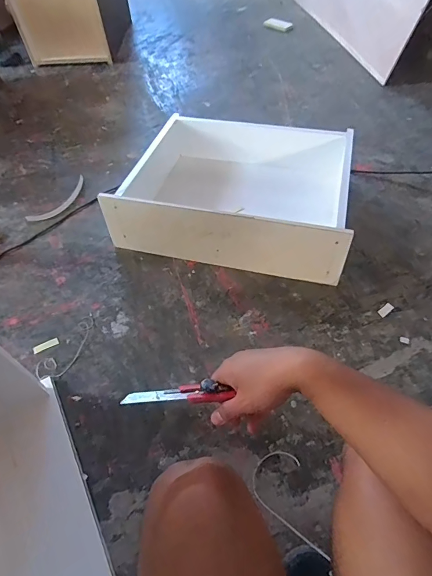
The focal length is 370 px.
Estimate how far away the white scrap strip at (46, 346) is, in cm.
96.8
